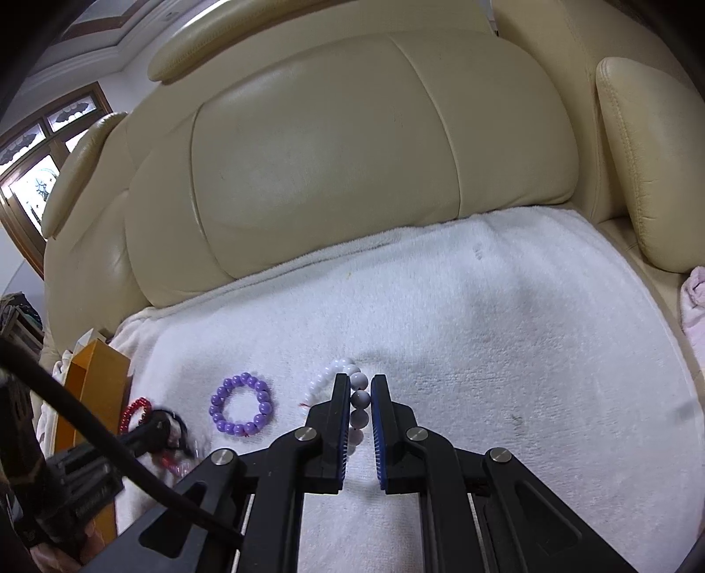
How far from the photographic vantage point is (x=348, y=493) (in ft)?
0.43

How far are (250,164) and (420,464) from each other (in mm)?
291

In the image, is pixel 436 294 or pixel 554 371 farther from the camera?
pixel 436 294

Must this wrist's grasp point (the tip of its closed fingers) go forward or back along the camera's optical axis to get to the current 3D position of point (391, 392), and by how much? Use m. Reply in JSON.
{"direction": "forward", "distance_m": 0.034}

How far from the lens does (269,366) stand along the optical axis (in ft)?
0.68

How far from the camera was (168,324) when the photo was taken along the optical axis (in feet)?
1.03

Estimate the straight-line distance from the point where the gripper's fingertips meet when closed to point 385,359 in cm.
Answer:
5.3

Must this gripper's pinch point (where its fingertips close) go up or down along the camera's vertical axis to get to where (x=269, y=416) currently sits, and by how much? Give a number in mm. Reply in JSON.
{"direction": "down", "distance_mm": 39}

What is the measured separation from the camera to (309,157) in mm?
232

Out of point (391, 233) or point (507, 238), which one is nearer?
point (507, 238)

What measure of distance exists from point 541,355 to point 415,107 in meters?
0.24

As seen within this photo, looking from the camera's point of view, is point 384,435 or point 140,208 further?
point 140,208

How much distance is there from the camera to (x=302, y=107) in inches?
8.53

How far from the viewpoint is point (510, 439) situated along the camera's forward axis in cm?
11.8

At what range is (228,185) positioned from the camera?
24.7 centimetres

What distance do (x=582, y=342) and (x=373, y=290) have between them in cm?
16.7

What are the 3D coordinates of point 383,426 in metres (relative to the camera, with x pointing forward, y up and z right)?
(0.081, -0.037, 0.009)

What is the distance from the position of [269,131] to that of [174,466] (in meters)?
0.33

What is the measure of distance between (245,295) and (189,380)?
0.367ft

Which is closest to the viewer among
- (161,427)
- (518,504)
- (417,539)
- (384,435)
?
(518,504)

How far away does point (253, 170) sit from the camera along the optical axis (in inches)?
9.44

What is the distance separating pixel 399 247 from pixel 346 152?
0.350 feet

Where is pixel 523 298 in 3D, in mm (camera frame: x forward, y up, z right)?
(170, 10, 121)

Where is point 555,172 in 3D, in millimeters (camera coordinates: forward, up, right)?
(230, 169, 241)

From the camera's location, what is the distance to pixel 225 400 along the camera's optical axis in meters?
0.20

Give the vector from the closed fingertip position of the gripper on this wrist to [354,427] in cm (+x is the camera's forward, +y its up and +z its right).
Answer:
(-0.9, -1.8, -0.2)

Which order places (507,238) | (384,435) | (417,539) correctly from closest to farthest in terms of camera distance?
(384,435), (417,539), (507,238)
